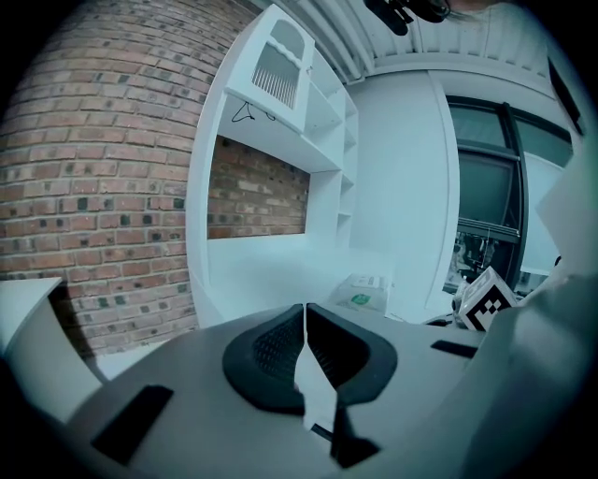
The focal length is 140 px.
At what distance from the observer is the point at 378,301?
24.8 centimetres

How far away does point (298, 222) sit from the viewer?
3.305ft

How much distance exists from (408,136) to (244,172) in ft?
4.451

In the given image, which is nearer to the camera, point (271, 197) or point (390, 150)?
point (271, 197)

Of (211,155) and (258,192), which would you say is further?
(258,192)

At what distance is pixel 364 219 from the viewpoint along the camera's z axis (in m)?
1.167

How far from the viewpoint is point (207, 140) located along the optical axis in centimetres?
25.4

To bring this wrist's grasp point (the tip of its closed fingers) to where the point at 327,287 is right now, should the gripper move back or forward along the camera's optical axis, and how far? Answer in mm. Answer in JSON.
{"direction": "forward", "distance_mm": 285}

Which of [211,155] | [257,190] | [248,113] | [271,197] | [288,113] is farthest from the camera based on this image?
[271,197]

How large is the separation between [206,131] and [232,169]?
1.048 feet

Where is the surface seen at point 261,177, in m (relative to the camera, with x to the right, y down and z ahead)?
(-0.212, -0.324, 0.703)

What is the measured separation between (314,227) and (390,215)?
682 millimetres

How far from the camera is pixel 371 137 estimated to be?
105.7cm

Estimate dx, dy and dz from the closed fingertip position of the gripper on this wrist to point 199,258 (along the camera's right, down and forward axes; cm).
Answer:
(-25.5, -0.3, 19.0)

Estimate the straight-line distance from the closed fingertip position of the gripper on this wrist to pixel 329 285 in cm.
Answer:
32.0

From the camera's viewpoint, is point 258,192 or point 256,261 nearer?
point 256,261

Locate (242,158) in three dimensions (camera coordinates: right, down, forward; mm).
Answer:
(-280, -381, 596)

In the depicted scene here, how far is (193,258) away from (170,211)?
0.246 metres

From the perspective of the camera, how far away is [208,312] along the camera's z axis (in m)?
0.302

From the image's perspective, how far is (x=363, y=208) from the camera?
116.3 cm

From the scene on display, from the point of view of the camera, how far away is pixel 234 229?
2.109ft

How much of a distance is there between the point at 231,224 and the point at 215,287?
0.379 m

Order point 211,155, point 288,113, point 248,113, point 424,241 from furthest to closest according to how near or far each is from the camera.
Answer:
point 424,241
point 288,113
point 248,113
point 211,155

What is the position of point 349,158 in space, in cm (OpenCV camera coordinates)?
(36.9, -60.0, 95.1)

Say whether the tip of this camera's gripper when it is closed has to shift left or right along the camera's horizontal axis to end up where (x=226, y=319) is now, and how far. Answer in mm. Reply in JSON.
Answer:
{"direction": "left", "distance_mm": 145}

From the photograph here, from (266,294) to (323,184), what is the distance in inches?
28.70

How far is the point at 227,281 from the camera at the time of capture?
14.33 inches
